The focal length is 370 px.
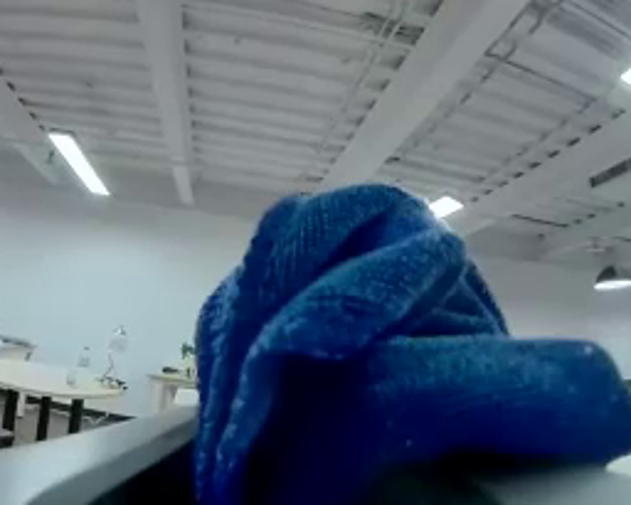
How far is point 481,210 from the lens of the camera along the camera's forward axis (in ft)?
12.518

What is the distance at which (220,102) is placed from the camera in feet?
8.349

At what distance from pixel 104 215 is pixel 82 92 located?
141.5cm

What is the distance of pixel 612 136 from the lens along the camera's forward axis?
2.325m

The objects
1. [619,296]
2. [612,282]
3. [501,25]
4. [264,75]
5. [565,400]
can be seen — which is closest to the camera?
[565,400]

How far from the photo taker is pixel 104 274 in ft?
11.176

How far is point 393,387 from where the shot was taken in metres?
0.075

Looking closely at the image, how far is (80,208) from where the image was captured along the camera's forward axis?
3426 mm

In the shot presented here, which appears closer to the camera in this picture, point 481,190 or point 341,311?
point 341,311

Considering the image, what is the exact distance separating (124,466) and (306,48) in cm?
232.2

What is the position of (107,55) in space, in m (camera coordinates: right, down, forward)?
(-1.405, -1.328, 2.077)

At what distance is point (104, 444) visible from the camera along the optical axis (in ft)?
0.246

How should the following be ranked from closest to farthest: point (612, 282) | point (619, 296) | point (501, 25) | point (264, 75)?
1. point (501, 25)
2. point (264, 75)
3. point (612, 282)
4. point (619, 296)

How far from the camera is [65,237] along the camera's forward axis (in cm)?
334.5

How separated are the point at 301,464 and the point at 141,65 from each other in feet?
9.030

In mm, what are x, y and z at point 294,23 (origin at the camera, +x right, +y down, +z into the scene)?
(-97, -1264, 1827)

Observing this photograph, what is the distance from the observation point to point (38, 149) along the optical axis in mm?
3013

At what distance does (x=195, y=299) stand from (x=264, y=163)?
1.519m

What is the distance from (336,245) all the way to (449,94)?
8.784 feet

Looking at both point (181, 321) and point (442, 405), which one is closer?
point (442, 405)

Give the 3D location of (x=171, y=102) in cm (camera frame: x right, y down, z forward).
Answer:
(-94.5, -98.7, 221.1)

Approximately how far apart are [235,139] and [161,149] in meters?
0.837

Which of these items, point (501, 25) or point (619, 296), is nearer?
point (501, 25)
